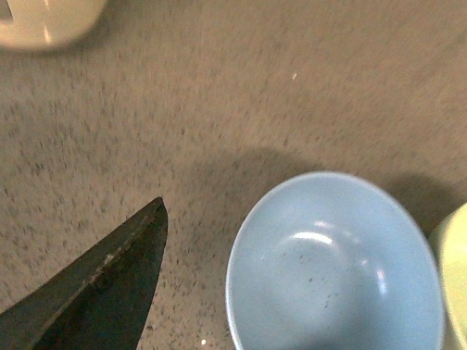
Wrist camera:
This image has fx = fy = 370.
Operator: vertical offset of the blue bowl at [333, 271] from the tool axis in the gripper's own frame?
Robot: 12.7 cm down
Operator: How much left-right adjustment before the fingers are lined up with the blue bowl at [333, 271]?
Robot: 2.4 cm right
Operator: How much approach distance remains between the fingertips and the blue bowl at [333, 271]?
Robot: 8.4 cm
